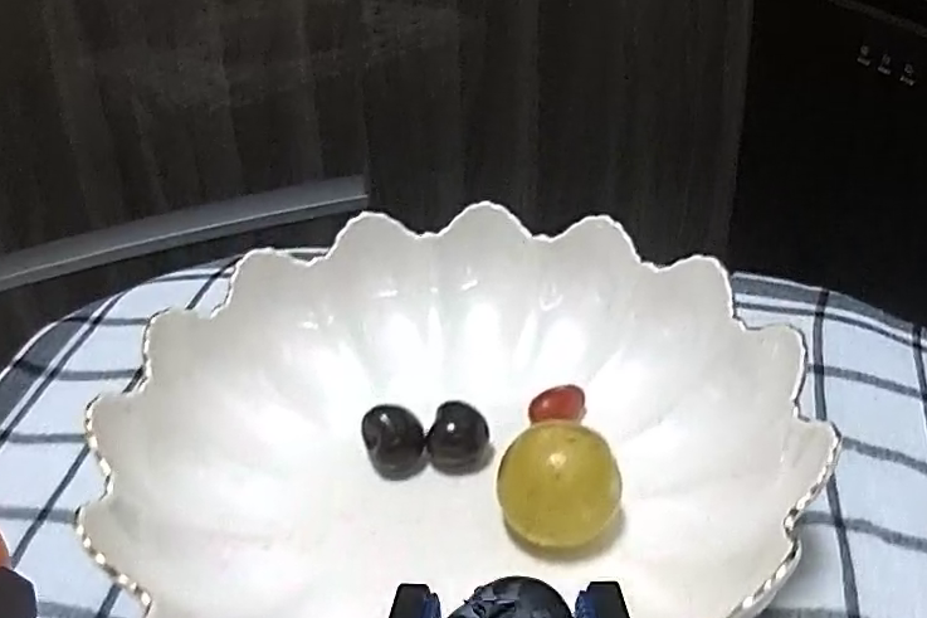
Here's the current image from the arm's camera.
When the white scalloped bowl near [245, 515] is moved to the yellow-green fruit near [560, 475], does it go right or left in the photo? right
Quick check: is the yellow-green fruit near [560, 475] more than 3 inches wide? no
